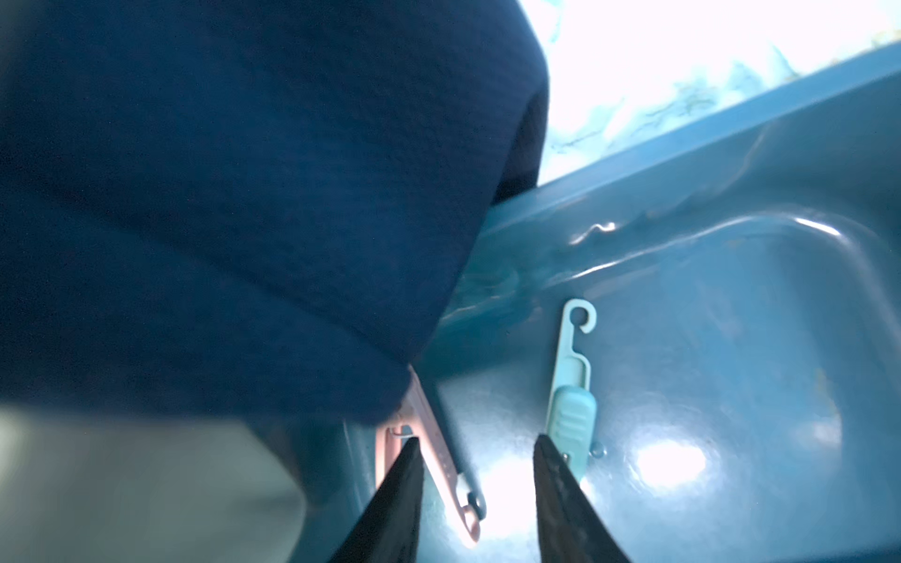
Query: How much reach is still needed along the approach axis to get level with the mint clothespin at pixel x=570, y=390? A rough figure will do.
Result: 2 centimeters
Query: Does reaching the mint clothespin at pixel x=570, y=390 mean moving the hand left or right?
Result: right
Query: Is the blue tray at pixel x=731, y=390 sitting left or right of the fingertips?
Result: right
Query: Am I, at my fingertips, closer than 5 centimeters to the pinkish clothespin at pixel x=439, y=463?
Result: yep
